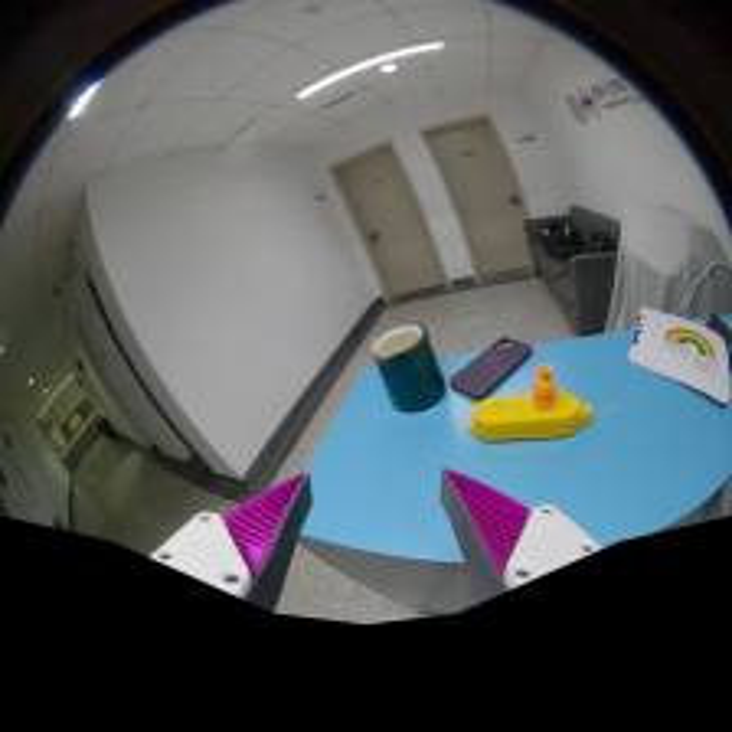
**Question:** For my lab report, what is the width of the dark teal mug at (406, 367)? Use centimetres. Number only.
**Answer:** 8.8

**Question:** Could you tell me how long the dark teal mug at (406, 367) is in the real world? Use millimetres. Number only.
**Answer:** 143

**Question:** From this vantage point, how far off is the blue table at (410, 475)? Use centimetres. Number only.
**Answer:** 36.6

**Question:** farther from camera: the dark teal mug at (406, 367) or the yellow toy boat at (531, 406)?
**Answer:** dark teal mug

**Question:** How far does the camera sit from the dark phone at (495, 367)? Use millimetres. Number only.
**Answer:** 458

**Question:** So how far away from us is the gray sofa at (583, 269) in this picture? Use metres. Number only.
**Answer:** 1.206

